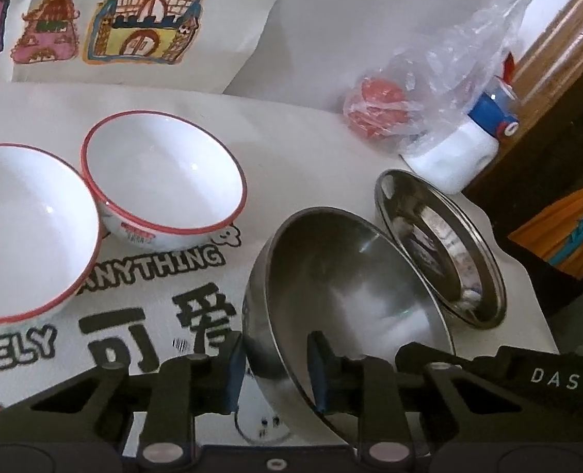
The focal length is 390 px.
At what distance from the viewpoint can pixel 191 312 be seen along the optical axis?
0.188 metres

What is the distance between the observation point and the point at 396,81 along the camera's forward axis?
39.3 centimetres

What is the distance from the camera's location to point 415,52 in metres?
0.368

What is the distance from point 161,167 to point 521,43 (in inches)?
20.26

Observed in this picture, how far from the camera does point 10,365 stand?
0.121 metres

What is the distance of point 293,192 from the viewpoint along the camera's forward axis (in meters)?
0.299

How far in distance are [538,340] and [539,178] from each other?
405mm

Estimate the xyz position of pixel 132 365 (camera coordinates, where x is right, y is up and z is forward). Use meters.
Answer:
(-0.070, -0.057, 0.154)

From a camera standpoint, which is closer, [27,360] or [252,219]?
[27,360]

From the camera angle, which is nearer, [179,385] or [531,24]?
[179,385]

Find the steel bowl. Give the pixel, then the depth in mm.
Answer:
[349,286], 195 mm

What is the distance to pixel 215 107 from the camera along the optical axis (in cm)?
31.8

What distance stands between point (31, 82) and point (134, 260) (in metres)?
0.170

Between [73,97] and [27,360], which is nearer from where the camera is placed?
[27,360]

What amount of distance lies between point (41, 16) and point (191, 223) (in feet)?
0.594

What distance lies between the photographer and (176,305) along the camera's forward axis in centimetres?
18.6

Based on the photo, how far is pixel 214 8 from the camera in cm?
26.3

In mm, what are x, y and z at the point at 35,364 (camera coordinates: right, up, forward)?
(-106, -53, 129)
